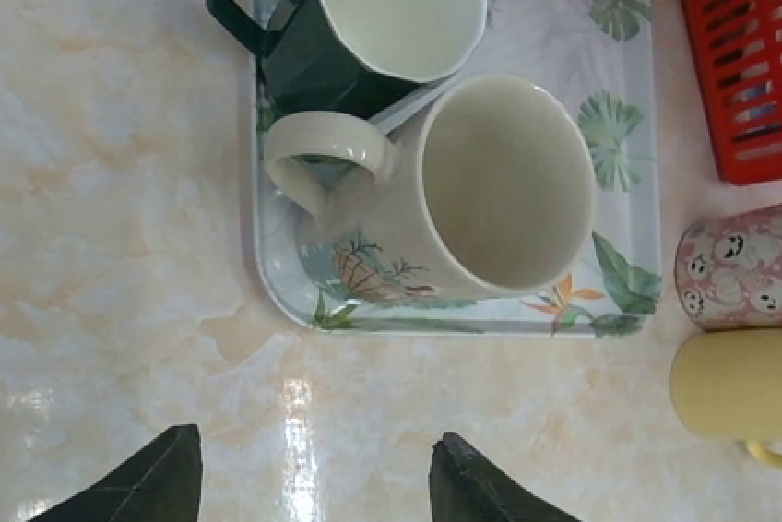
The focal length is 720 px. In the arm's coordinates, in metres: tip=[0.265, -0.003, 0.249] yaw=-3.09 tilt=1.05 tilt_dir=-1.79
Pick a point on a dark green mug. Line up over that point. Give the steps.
Dark green mug: at (377, 21)
Where the gripper would land: (121, 447)
Error right in the image ≈ 0.089 m
Error up in the image ≈ 0.191 m
Image right, in the arm's axes = (cos(yaw), sin(yaw)) = (cos(-3.09), sin(-3.09)) = (-0.999, -0.052)
Image up, in the arm's axes = (-sin(yaw), cos(yaw)) = (0.052, -0.999)
Move = error right × image right + error up × image up = 0.089 × (-0.999, -0.052) + 0.191 × (0.052, -0.999) = (-0.079, -0.195) m
Target = tip + move = (0.265, -0.003) + (-0.079, -0.195) = (0.186, -0.198) m
Length of the move = √((-0.079)² + (-0.195)²) = 0.210 m
Already lined up (within 0.02 m)? 0.210 ≥ 0.02, so no
